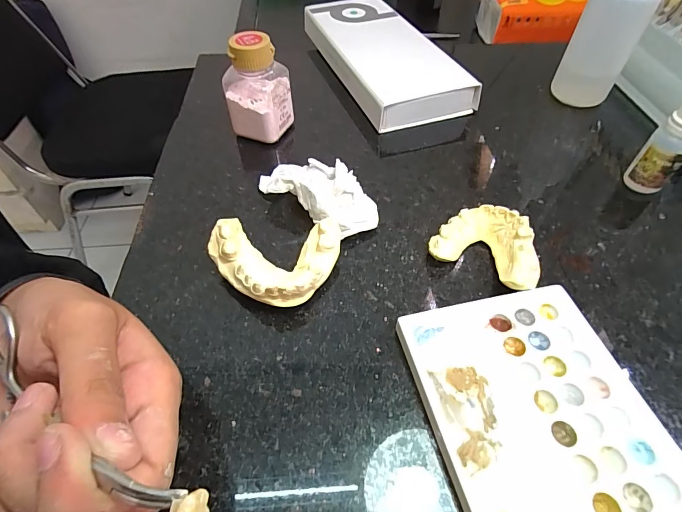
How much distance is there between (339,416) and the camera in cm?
18.0

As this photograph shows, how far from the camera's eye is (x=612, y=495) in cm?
15.1

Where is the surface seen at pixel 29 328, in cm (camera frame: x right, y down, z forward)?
(-11.5, 2.7, 14.3)

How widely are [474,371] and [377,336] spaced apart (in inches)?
2.01

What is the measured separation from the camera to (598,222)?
296 mm

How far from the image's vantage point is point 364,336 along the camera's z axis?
206 mm

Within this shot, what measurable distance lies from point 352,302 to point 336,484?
0.090 m

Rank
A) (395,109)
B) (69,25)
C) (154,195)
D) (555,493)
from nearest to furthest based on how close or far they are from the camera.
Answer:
1. (555,493)
2. (154,195)
3. (395,109)
4. (69,25)

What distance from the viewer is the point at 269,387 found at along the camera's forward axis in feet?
0.620

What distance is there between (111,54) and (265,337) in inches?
57.64

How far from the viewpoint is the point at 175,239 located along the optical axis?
25.0 cm

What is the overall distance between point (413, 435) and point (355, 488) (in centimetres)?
3.4

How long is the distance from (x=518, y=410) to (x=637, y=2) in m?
0.312

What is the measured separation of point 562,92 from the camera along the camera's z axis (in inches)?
13.66

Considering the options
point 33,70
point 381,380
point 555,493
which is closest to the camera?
point 555,493

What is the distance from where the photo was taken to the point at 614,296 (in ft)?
0.726

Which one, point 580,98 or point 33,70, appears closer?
point 580,98

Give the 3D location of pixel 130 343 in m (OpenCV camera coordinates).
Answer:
(-0.083, 0.035, 0.153)

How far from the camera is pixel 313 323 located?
0.211 m

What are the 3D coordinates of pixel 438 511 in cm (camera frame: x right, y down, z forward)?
(3.9, 10.3, 15.7)

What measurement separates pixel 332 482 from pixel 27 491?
0.105 meters

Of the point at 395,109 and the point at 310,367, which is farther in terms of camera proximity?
the point at 395,109

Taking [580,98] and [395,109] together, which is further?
[580,98]
